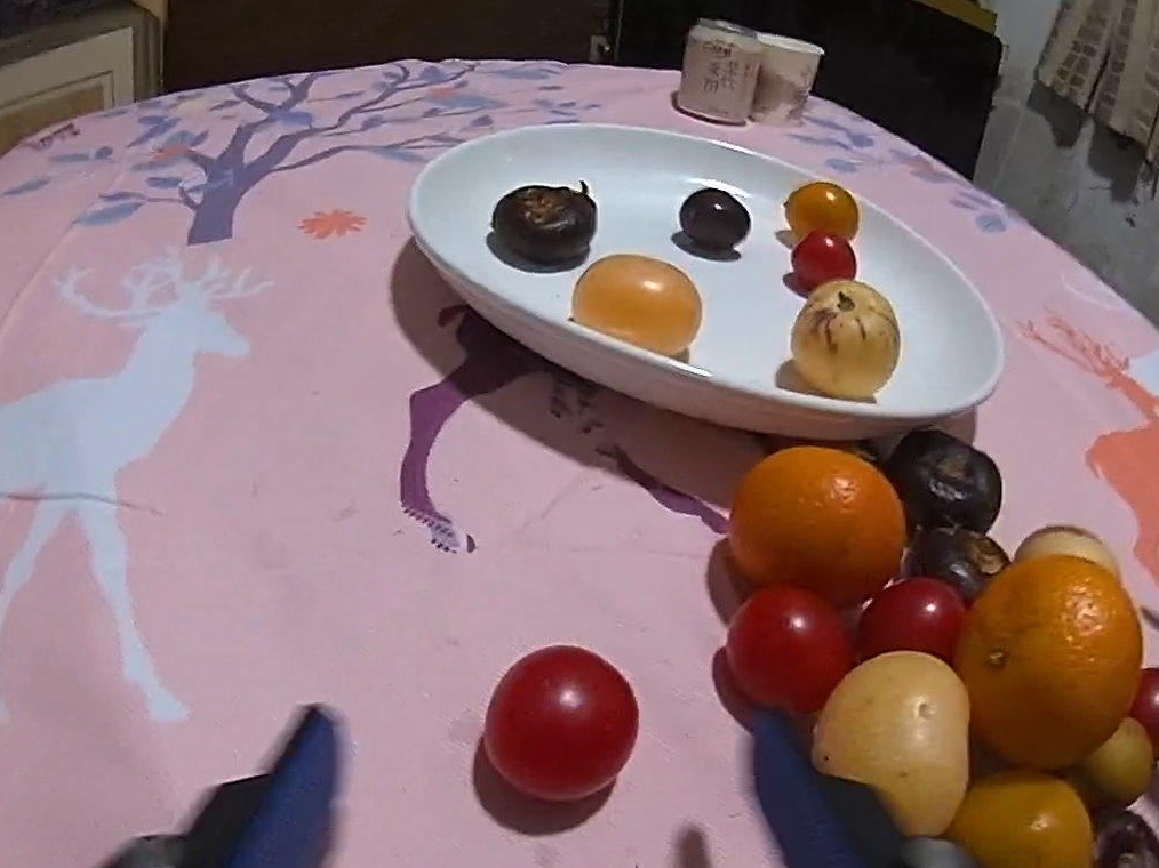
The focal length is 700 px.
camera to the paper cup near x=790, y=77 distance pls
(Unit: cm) 49.8 cm.
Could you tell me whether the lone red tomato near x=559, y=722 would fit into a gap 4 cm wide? yes
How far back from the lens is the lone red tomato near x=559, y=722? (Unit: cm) It's about 12.7 cm away.
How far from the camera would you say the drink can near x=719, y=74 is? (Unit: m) It's about 0.482 m away.
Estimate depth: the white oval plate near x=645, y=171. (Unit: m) 0.345 m.
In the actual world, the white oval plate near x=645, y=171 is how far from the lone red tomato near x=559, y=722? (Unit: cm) It's about 32.5 cm.
